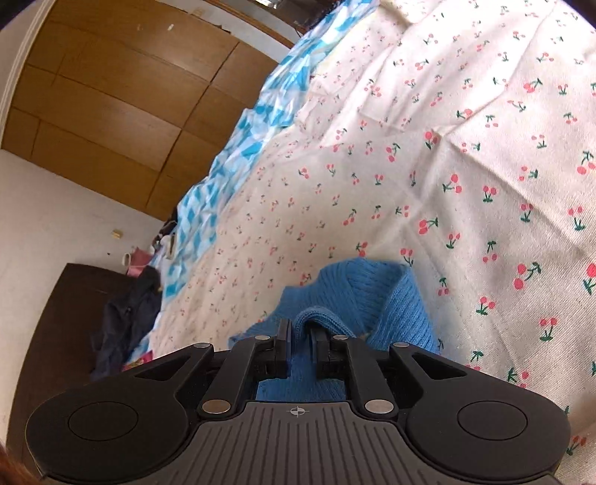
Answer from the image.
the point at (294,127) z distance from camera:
49.0 cm
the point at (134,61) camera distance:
143.0 cm
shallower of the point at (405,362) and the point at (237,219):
The point at (405,362)
